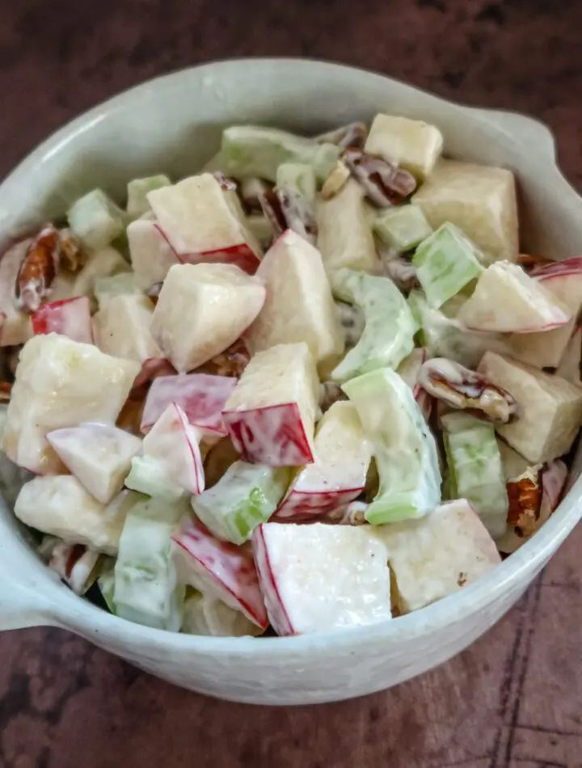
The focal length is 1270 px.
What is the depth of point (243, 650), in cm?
20.4
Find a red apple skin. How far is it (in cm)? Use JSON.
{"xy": [225, 568], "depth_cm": 22.4}
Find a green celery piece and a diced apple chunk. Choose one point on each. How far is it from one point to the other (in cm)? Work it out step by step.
Green celery piece: at (397, 447), depth ≈ 22.9 cm
Diced apple chunk: at (296, 301), depth ≈ 24.6 cm
Gap across the image ≈ 3.3 cm
Depth gap = 24.6 − 22.9 = 1.7 cm
Total distance = √(gap across the image² + depth gap²) = √(3.3² + 1.7²) = 3.7 cm
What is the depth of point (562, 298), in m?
0.246
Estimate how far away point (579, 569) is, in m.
0.264
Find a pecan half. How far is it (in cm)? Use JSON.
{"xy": [467, 390], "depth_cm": 23.8}
